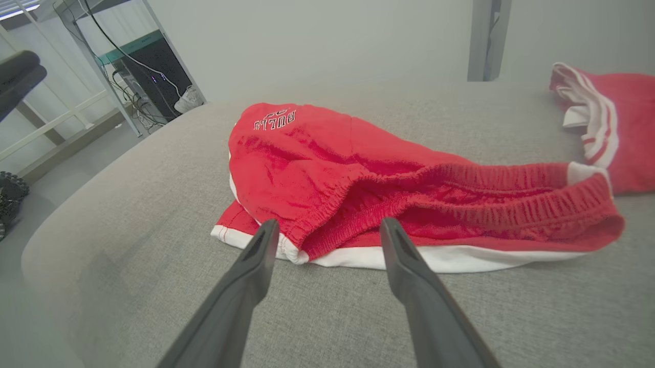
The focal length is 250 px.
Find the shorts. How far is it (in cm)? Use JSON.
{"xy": [317, 163], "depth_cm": 20.9}
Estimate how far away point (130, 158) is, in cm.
44.1
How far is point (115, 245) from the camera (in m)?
0.277
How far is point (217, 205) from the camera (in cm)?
26.0
